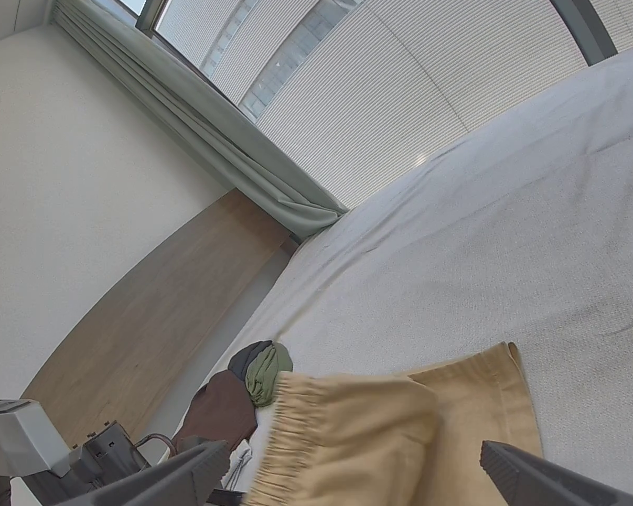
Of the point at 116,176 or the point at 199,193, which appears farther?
the point at 199,193

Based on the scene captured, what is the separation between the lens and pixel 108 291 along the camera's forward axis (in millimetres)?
876

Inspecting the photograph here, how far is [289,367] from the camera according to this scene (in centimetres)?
47.6

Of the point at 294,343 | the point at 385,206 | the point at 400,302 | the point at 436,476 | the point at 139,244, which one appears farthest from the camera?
the point at 139,244

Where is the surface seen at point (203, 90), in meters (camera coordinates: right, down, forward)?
(-0.542, -0.778, 1.203)

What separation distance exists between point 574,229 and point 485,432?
0.23 metres

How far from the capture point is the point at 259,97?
1285 millimetres

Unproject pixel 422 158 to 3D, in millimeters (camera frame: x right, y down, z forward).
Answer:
(461, -441, 1163)

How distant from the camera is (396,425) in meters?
0.15

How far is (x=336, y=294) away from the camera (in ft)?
1.90

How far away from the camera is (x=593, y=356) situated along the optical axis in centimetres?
12.0

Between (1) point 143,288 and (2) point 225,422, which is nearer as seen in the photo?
(2) point 225,422

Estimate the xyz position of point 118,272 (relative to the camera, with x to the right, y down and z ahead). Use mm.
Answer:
(-769, 43, 947)

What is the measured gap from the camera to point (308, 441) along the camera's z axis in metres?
0.13

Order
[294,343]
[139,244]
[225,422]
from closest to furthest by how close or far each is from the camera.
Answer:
[225,422]
[294,343]
[139,244]

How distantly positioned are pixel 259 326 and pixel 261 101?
3.542ft

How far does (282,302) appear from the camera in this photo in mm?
851

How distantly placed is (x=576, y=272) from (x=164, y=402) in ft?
3.61

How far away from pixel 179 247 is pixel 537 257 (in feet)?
3.95

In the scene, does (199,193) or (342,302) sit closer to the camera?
(342,302)

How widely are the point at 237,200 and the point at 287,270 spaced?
0.49m

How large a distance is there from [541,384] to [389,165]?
3.987ft

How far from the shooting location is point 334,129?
4.059 feet
